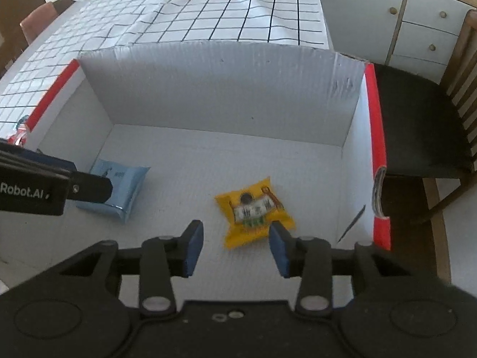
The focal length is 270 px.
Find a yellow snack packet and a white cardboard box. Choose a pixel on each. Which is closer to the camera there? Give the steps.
Yellow snack packet: pixel (253, 211), depth: about 20.8 cm
White cardboard box: pixel (221, 89), depth: about 23.1 cm
Depths: 20.8 < 23.1
Answer: yellow snack packet
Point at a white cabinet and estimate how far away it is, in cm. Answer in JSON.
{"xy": [393, 6], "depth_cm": 59.4}
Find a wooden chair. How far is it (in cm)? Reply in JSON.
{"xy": [458, 114], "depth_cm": 66.2}
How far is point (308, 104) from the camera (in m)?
0.221
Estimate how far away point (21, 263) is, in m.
0.178
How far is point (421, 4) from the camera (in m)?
0.552
